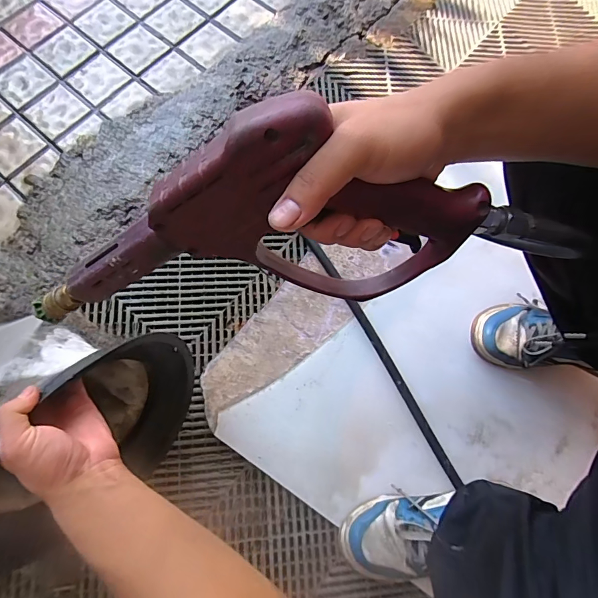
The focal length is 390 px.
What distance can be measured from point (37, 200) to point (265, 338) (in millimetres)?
508

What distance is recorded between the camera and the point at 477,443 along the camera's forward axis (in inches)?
26.58

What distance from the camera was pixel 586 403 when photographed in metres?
0.698

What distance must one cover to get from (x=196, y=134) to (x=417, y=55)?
51.3cm

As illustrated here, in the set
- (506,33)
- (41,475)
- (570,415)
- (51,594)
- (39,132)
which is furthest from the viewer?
(506,33)

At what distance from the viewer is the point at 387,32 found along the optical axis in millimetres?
820

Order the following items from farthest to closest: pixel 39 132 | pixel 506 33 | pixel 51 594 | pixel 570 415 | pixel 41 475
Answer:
pixel 506 33, pixel 39 132, pixel 570 415, pixel 51 594, pixel 41 475

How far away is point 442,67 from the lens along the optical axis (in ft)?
2.670

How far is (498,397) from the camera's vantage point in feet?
2.267

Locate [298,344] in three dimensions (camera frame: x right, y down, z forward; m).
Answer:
(0.000, 0.075, 0.668)

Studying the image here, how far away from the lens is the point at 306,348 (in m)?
0.668

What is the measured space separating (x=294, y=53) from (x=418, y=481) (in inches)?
33.97

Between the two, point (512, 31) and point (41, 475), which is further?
point (512, 31)

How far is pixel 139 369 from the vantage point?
0.562 m

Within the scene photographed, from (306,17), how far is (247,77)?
0.706ft

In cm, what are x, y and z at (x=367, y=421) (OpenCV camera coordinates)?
(11.6, 20.3, 66.3)

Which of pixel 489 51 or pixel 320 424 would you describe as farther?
pixel 489 51

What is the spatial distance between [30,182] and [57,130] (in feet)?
0.423

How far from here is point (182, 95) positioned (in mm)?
780

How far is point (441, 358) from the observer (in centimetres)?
69.9

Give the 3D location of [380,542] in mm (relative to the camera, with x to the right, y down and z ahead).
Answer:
(120, 351, 587)

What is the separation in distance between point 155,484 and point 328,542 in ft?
0.939
